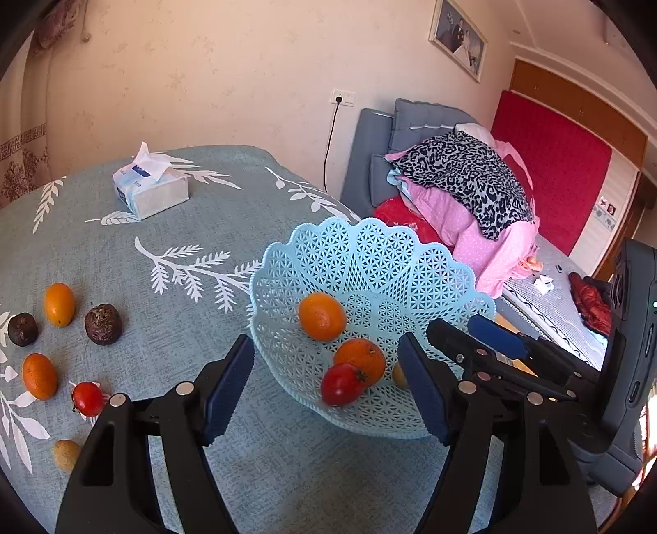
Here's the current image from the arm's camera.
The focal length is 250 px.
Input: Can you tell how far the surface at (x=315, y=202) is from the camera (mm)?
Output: approx. 396 millimeters
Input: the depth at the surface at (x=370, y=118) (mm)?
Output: approx. 1345 millimeters
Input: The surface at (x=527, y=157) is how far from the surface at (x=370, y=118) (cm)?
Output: approx. 256.8 centimeters
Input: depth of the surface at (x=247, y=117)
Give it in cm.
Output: approx. 100.7 centimeters
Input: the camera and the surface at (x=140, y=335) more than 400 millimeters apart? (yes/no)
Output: no
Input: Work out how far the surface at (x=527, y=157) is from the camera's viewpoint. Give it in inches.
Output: approx. 88.4 inches
